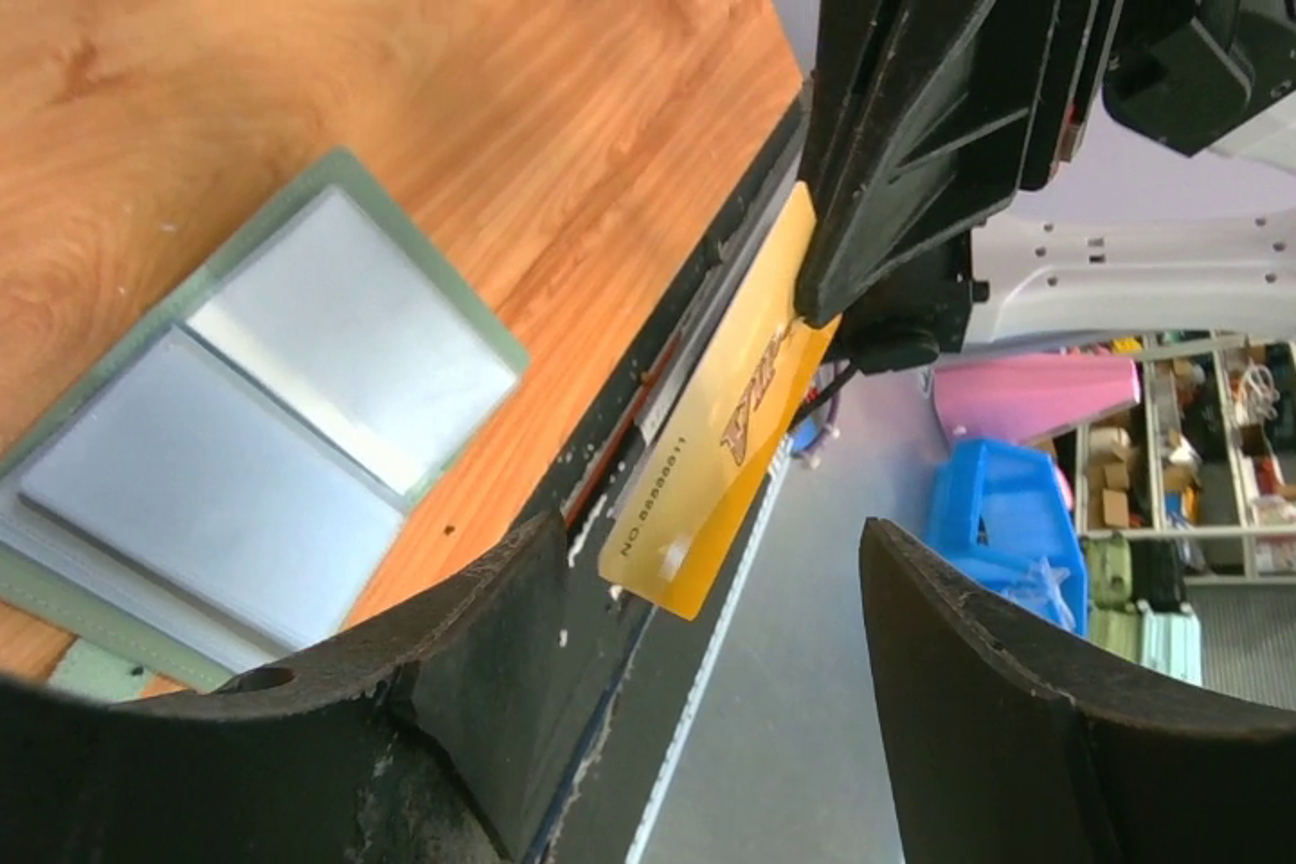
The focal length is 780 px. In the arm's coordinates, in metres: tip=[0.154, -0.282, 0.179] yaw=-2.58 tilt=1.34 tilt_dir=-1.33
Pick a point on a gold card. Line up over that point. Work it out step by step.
Gold card: at (686, 504)
Going straight down, the gripper lands at: (665, 535)
Error right in the image ≈ 0.003 m
Error up in the image ≈ 0.006 m
Image right, in the arm's axes = (cos(yaw), sin(yaw)) = (cos(-2.58), sin(-2.58)) = (-0.846, -0.533)
Image up, in the arm's axes = (-sin(yaw), cos(yaw)) = (0.533, -0.846)
Move = error right × image right + error up × image up = 0.003 × (-0.846, -0.533) + 0.006 × (0.533, -0.846) = (0.001, -0.007) m
Target = tip + move = (0.154, -0.282) + (0.001, -0.007) = (0.155, -0.289) m
Distance to move = √(0.001² + (-0.007)²) = 0.007 m
Lined up before the move (within 0.02 m)? 0.007 < 0.02, so yes
